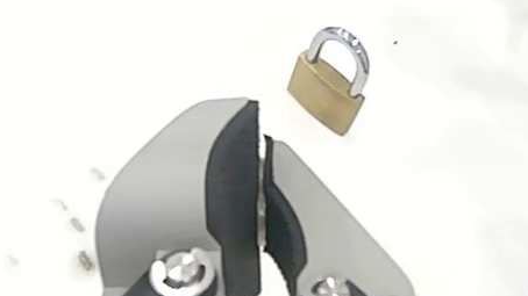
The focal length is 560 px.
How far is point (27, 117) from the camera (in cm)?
29.6
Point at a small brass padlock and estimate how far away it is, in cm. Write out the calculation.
Location: (315, 84)
Edges: (303, 53), (363, 98)
Apparent size = √((363 − 303)² + (98 − 53)²) = 75 px
Physical size ≈ 4.2 cm
Depth = focal length × physical size ÷ apparent size = 560 × 4.2 ÷ 75 = 31.4 cm
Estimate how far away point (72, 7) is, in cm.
34.1
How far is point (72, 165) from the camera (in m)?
0.287
